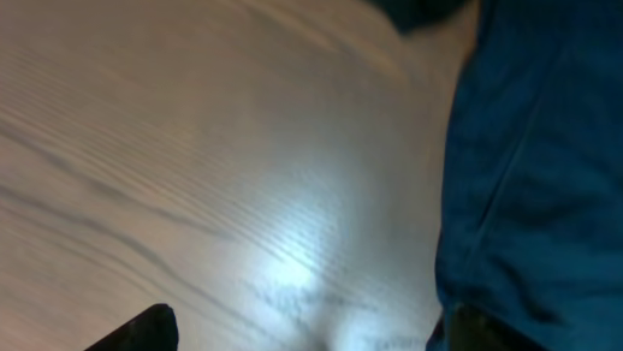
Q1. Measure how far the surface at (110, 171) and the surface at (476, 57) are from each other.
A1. 32.7 centimeters

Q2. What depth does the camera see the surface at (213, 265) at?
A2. 35.9 centimeters

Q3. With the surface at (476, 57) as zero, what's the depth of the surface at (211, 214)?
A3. 6.6 centimeters

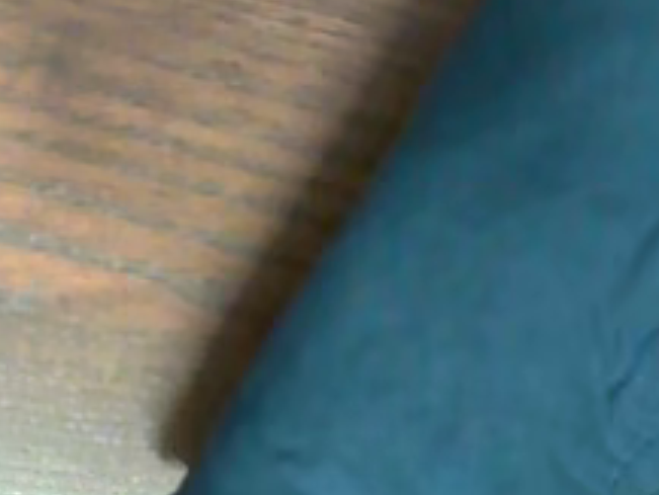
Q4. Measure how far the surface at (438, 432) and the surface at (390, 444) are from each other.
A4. 1.4 centimeters

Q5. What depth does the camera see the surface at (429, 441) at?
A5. 25.5 centimeters

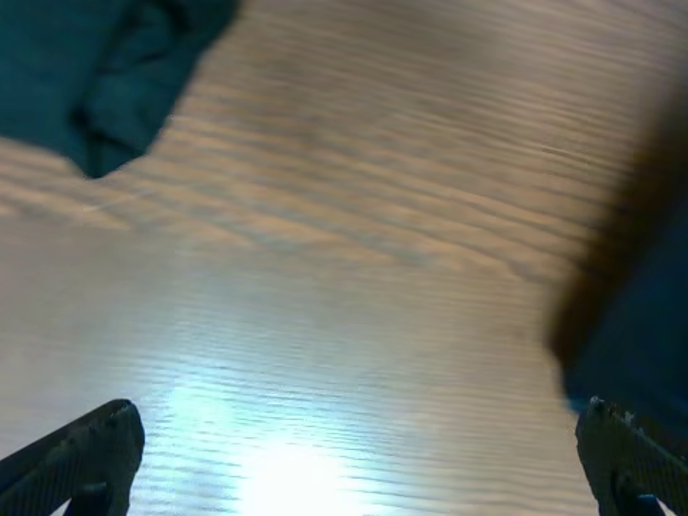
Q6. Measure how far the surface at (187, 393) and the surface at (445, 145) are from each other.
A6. 22.4 centimeters

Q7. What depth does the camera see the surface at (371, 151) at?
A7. 29.4 centimeters

